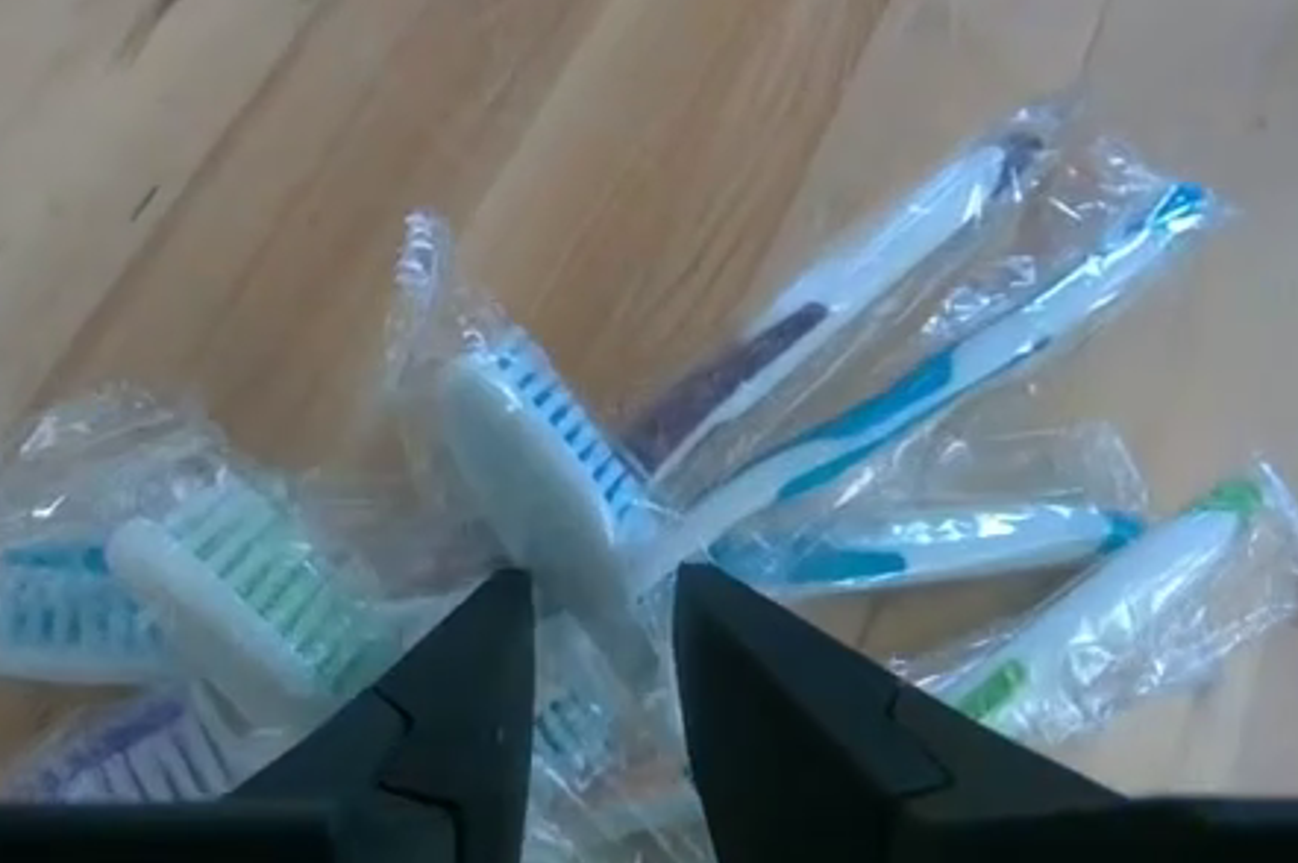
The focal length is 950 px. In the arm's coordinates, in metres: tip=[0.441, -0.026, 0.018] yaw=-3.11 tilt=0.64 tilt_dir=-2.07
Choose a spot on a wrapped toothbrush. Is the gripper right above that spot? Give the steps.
Wrapped toothbrush: pixel (527, 476)
Going straight down, the gripper lands at: (600, 603)
Offset right in the picture ≈ -0.010 m
Offset up in the picture ≈ 0.014 m
Picture right, in the arm's axes = (cos(yaw), sin(yaw)) = (cos(-3.11), sin(-3.11)) = (-1.000, -0.032)
Picture up, in the arm's axes = (-sin(yaw), cos(yaw)) = (0.032, -1.000)
Move = offset right * picture right + offset up * picture up = -0.010 * (-1.000, -0.032) + 0.014 * (0.032, -1.000) = (0.010, -0.014) m
New position = tip + move = (0.441, -0.026) + (0.010, -0.014) = (0.451, -0.040) m
Length of the move = sqrt(0.010^2 + (-0.014)^2) = 0.017 m
Lined up (within 0.02 m)? 0.017 < 0.02, so yes
